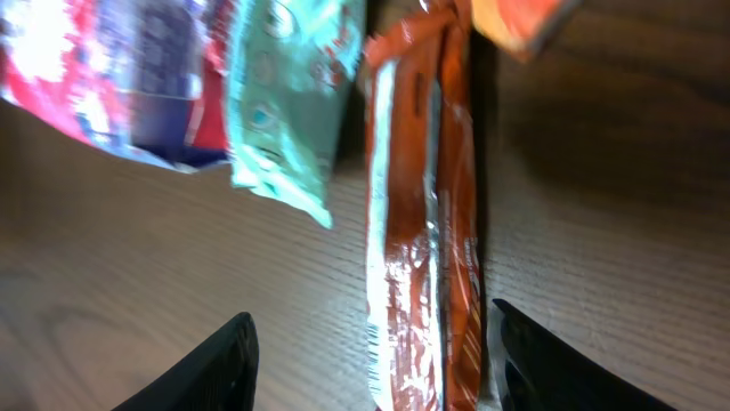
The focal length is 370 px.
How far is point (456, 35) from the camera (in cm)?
11.9
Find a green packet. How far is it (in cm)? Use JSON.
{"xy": [294, 40], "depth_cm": 13.5}
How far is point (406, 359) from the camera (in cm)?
12.9
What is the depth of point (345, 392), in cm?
18.0
